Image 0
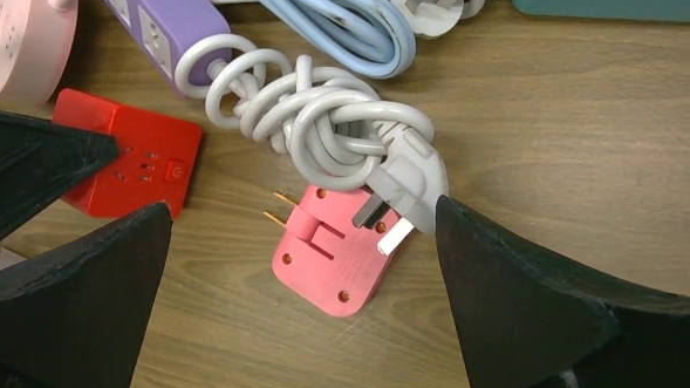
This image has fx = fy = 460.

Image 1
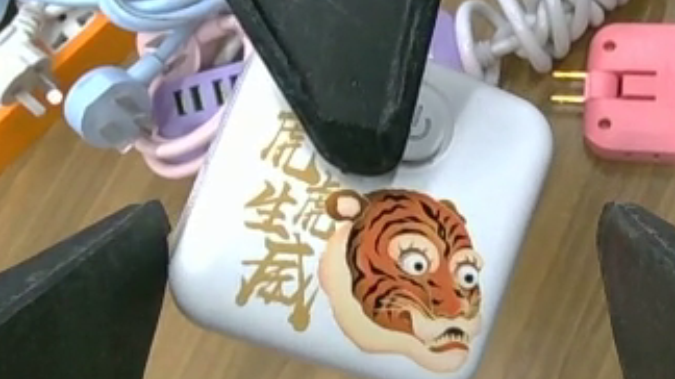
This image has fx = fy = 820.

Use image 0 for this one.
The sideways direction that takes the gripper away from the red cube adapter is right.
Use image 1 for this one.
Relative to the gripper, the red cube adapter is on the right.
